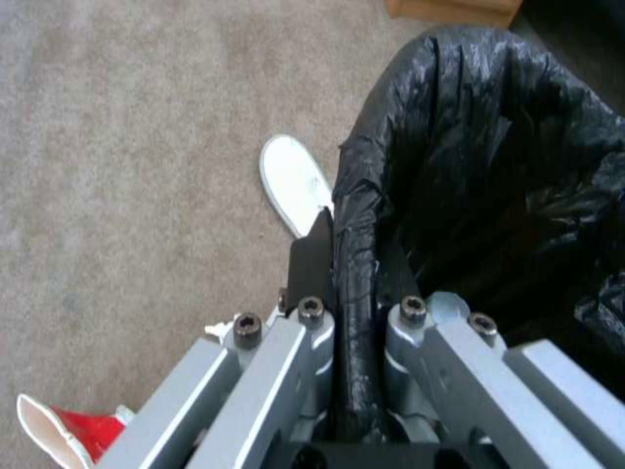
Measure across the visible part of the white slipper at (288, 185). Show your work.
Physical size ≈ 10.3 cm
Opposite edges: (269, 200), (317, 165)
Size in pixels = √((317 − 269)² + (200 − 165)²) = 59 px
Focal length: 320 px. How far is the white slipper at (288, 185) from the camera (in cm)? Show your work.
Depth = focal length × physical size / size in pixels = 320 × 10.3 / 59 = 55.9 cm
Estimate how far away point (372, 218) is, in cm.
10.8
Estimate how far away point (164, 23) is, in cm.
70.7
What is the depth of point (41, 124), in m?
0.533
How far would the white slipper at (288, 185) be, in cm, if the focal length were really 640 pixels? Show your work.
Depth = focal length × physical size / size in pixels = 640 × 10.3 / 59 = 111.7 cm
